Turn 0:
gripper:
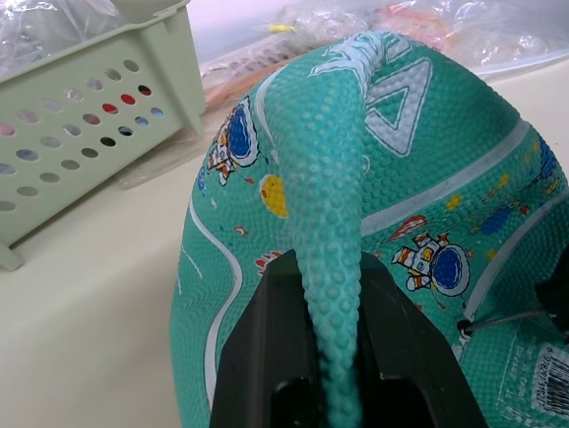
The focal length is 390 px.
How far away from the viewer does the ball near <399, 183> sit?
0.109 metres
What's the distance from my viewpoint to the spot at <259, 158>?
0.108 metres
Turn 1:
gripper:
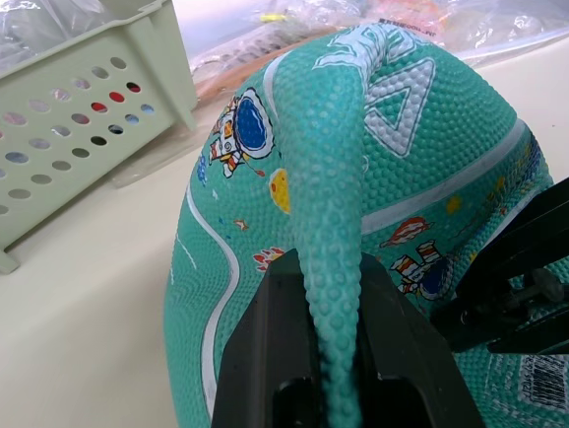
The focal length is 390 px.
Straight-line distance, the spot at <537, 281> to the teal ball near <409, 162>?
0.054 metres
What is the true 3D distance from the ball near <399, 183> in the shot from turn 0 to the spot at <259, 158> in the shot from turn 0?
0.040 metres
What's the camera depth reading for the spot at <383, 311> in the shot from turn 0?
0.064 metres
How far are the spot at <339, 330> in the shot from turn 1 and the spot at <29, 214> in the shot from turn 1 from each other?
0.282 metres
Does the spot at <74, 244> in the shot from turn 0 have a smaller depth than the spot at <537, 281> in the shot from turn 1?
no
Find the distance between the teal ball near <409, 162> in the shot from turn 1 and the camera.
0.101 metres
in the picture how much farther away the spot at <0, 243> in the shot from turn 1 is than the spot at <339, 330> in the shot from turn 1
0.194 metres
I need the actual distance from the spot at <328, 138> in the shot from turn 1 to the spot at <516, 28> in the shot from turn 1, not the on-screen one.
0.533 metres
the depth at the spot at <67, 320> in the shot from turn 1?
0.235 metres
